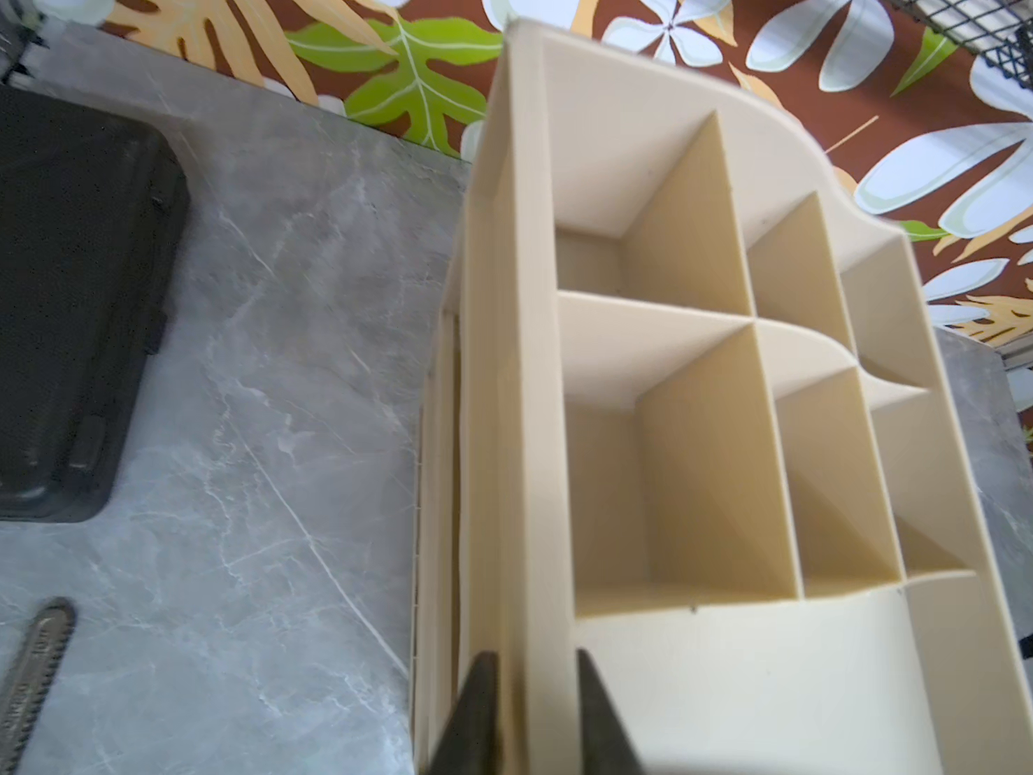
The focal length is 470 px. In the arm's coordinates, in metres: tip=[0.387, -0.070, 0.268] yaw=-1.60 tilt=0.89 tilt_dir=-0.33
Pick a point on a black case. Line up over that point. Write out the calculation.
Black case: at (24, 199)
Spot straight below the gripper: (398, 632)
Gap right in the picture ≈ -0.229 m
Gap up in the picture ≈ 0.213 m
Picture right, in the arm's axes = (cos(yaw), sin(yaw)) = (cos(-1.60), sin(-1.60)) = (-0.029, -1.000)
Picture up, in the arm's axes = (-sin(yaw), cos(yaw)) = (1.000, -0.029)
Move = gap right × picture right + gap up × picture up = -0.229 × (-0.029, -1.000) + 0.213 × (1.000, -0.029) = (0.220, 0.223) m
Goal = tip + move = (0.387, -0.070) + (0.220, 0.223) = (0.607, 0.153) m
Distance to move = √(0.220² + 0.223²) = 0.313 m
Lined up before the move (within 0.02 m)? 0.313 ≥ 0.02, so no
